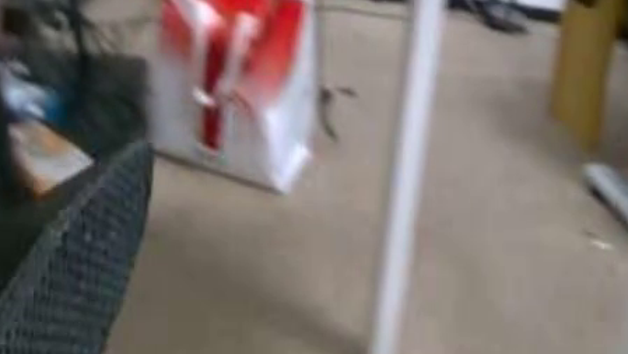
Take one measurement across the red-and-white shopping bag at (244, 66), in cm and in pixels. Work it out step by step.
Real span ≈ 30.3 cm
Opposite edges: (156, 56), (314, 75)
Span in pixels = sqrt((314 - 156)^2 + (75 - 56)^2) = 159 px
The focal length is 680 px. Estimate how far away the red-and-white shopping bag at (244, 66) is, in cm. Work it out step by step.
Distance from the camera = focal length * real span / span in pixels = 680 * 30.3 / 159 = 129.6 cm
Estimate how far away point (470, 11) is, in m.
3.120
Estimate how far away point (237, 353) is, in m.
0.904
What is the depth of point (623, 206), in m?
1.475
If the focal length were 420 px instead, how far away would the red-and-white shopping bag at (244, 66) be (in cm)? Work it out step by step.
Distance from the camera = focal length * real span / span in pixels = 420 * 30.3 / 159 = 80.0 cm
